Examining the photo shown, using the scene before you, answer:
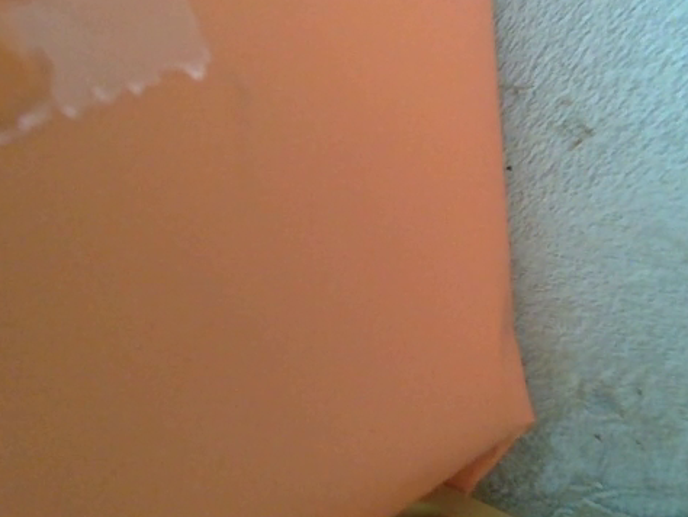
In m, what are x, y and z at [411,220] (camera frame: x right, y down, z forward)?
(0.007, -0.004, 0.059)

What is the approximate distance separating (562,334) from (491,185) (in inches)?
0.76

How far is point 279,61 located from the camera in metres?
0.05

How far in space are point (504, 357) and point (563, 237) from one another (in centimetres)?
1.5

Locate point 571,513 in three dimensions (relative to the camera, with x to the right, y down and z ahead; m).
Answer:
(0.028, 0.031, 0.069)

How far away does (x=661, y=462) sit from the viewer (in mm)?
62

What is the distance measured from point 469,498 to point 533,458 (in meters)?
0.01

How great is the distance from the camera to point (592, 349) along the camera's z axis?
65mm

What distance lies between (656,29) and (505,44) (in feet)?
0.05

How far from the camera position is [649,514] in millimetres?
64

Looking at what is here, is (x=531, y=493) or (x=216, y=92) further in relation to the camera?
(x=531, y=493)

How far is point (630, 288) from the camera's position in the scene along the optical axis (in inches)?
2.44

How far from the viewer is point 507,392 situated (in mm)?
66

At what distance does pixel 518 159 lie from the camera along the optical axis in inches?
2.66

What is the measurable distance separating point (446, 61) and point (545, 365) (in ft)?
0.12

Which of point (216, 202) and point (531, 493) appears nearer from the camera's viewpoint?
point (216, 202)

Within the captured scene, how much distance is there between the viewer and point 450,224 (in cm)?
6.2

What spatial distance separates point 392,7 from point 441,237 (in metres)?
0.02

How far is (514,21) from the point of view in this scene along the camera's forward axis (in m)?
0.07

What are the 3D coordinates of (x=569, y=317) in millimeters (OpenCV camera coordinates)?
(26, 7, 66)
